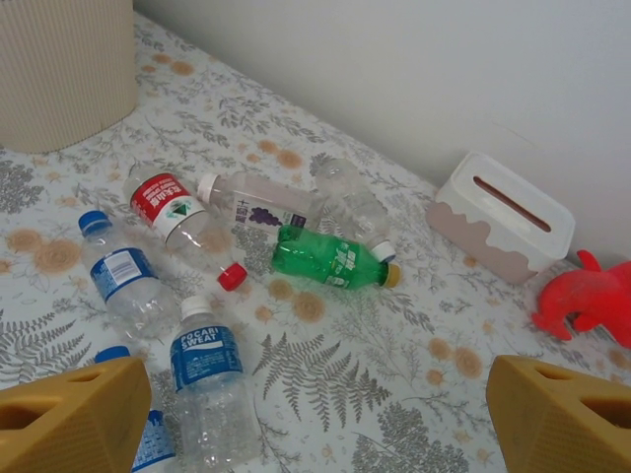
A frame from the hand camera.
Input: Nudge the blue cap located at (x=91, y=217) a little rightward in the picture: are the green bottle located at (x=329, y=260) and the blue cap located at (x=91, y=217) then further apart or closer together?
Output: Closer together
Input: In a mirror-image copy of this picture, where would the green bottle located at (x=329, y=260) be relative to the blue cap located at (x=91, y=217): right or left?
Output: Left
